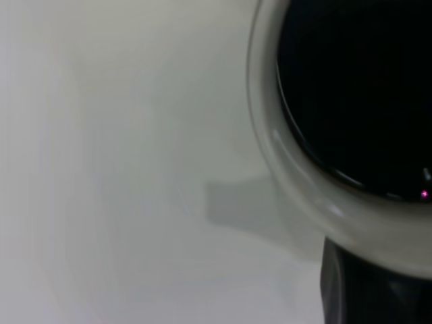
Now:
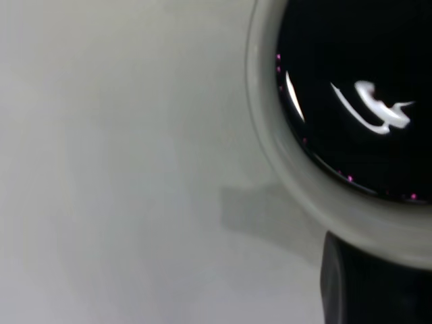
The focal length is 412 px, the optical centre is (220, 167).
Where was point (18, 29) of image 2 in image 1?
out of view
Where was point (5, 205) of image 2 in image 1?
out of view
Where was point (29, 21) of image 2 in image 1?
out of view
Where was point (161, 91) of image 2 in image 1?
out of view
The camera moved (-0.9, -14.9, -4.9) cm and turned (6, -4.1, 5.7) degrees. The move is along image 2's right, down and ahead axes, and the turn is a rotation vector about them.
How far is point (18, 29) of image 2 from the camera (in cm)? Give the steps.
Same point in image 1: out of view, so can't triangulate
Depth ≈ 59.4 cm
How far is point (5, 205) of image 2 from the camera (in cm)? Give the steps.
Same point in image 1: out of view, so can't triangulate
Depth ≈ 65.6 cm
